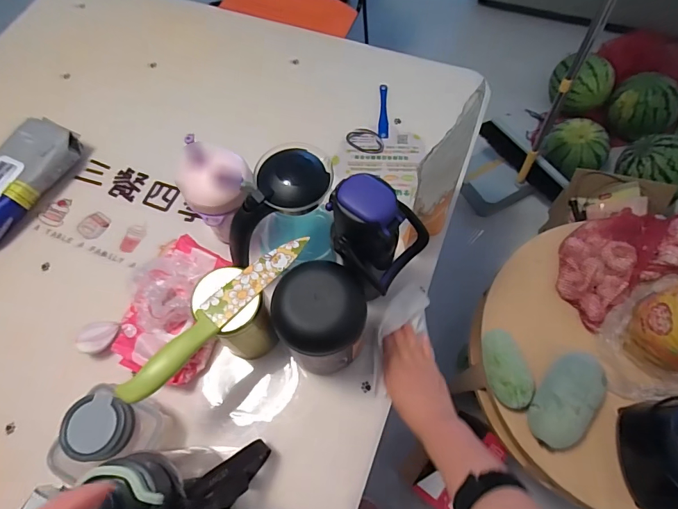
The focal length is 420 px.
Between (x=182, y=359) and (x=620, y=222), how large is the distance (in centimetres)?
87.7

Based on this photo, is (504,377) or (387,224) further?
(504,377)

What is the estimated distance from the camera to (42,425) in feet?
1.916

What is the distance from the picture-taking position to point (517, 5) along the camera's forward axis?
1.704 meters

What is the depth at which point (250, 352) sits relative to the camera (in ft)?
1.914

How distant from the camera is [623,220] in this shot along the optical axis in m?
0.865

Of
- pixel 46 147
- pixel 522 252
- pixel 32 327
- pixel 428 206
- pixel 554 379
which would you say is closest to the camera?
pixel 428 206

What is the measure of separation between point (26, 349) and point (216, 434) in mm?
316

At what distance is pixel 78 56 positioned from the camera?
2.825ft

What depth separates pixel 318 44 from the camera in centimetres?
85.7

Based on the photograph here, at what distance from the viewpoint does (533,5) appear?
1633mm

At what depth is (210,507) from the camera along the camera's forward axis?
39.5 cm

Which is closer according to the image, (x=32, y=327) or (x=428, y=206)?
(x=428, y=206)

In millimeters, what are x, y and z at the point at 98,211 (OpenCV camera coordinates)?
(-404, -72, 707)

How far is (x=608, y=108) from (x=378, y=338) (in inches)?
56.25

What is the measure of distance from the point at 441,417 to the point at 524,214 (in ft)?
3.767

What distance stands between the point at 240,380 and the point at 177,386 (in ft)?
0.271

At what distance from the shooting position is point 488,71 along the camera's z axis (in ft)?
6.485

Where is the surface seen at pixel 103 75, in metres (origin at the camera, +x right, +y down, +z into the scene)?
(-0.475, -0.361, 0.848)

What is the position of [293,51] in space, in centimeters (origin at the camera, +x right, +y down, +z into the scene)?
(-9.3, -41.6, 86.3)

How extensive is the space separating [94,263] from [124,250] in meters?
0.047

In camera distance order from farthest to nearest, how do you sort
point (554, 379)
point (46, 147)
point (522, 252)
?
point (522, 252), point (554, 379), point (46, 147)

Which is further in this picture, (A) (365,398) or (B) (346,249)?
(A) (365,398)
